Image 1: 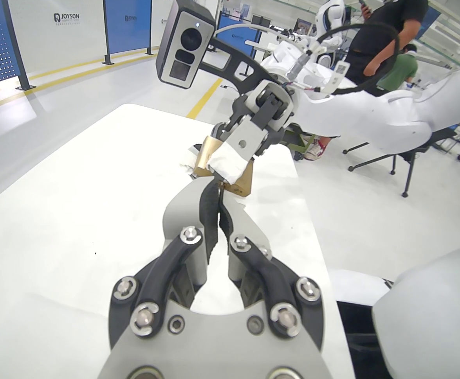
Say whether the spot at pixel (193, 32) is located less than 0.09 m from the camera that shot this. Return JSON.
{"result": false}
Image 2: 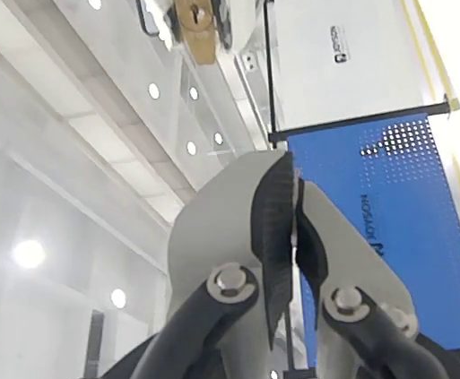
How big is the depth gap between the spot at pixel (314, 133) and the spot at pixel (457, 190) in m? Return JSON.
{"result_m": 0.40}
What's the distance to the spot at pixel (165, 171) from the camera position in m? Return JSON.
{"result_m": 5.38}
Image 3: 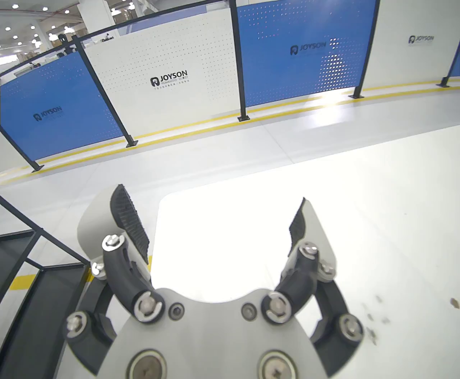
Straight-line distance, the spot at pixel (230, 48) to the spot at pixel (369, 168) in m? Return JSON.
{"result_m": 1.81}
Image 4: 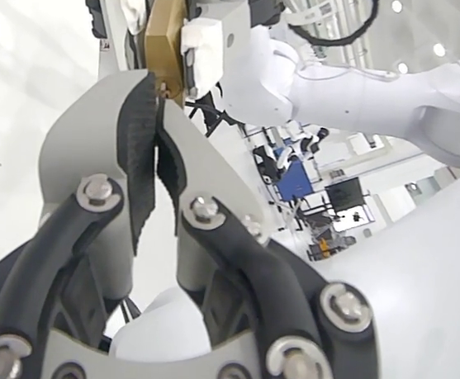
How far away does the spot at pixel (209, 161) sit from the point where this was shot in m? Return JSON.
{"result_m": 0.10}
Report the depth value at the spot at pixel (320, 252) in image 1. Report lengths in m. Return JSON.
{"result_m": 0.37}
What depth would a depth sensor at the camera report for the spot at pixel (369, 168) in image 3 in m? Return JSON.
{"result_m": 0.37}
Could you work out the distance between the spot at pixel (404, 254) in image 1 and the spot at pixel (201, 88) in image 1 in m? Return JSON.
{"result_m": 3.17}
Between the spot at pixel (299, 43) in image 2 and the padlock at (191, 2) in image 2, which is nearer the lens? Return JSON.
{"result": "padlock at (191, 2) in image 2"}
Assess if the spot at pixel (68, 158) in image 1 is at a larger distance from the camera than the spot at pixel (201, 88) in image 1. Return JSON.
{"result": false}
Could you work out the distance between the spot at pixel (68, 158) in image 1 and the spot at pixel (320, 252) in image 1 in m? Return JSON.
{"result_m": 0.55}
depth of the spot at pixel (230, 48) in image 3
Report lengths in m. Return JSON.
{"result_m": 1.59}
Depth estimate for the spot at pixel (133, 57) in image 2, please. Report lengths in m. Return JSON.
{"result_m": 5.12}
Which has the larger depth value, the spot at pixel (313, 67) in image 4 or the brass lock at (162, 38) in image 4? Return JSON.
{"result": "spot at pixel (313, 67) in image 4"}
